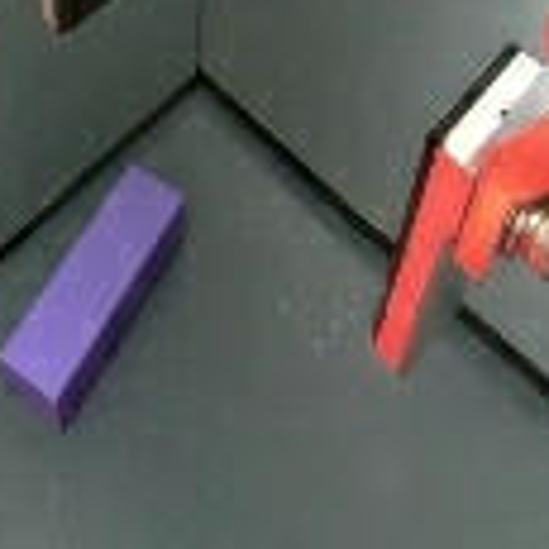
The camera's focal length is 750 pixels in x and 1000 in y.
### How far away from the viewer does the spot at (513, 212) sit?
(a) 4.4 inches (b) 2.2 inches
a

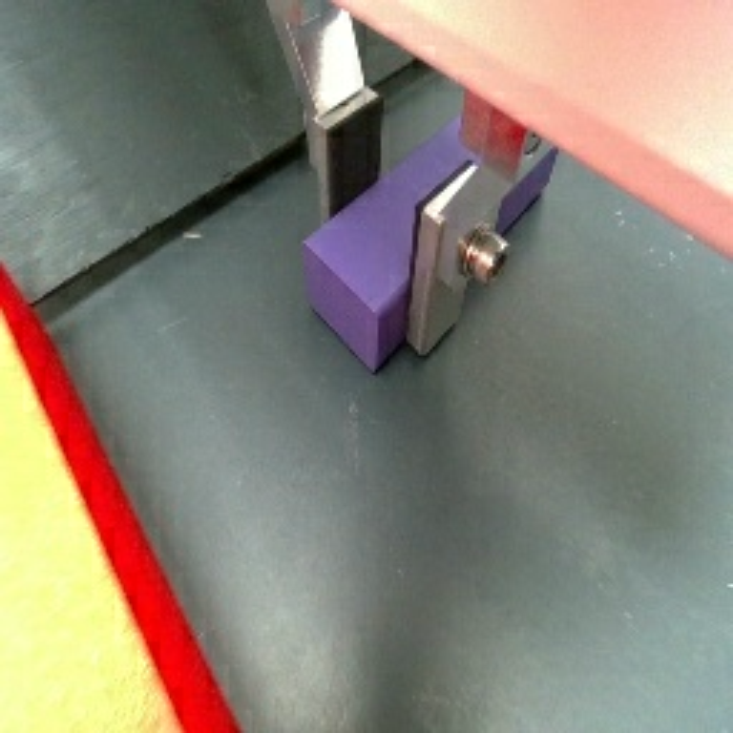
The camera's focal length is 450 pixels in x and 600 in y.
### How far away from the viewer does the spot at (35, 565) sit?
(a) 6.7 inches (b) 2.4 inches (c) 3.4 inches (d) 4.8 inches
b

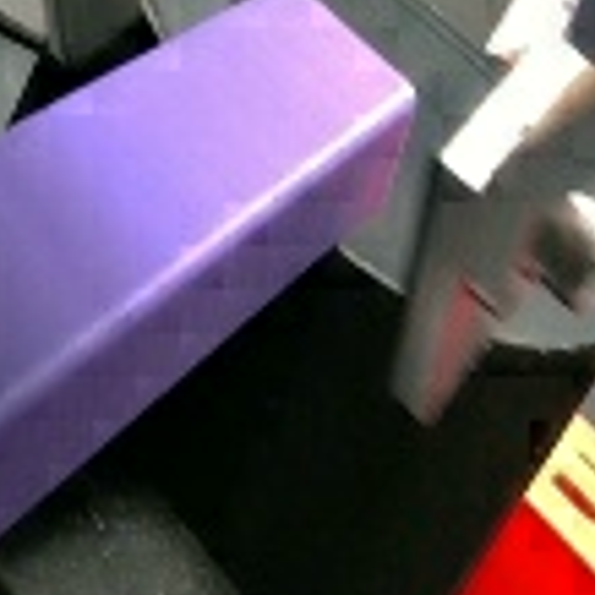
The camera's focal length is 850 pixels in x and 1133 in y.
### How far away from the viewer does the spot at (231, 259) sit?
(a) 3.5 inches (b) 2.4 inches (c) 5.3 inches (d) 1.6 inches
c

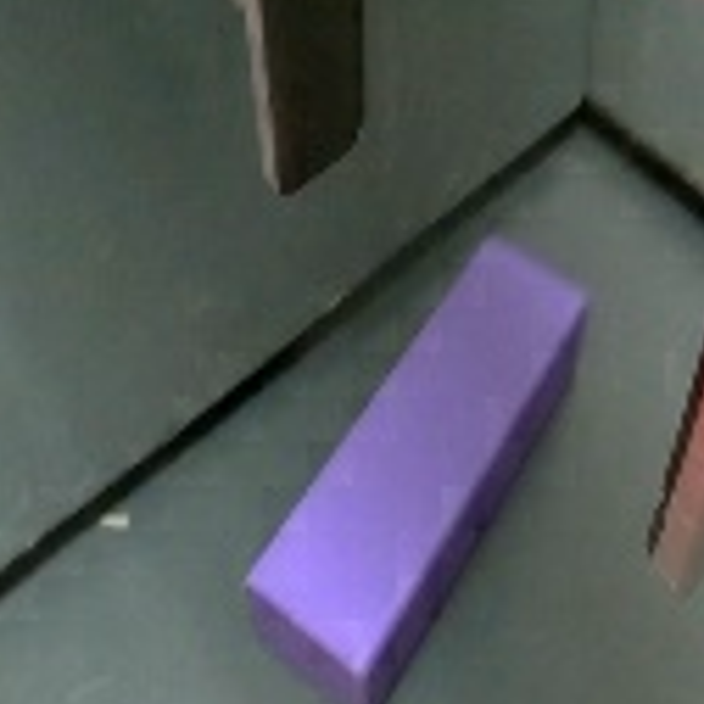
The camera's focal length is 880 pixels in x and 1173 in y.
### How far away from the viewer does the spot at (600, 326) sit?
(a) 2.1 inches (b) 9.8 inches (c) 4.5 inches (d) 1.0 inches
b

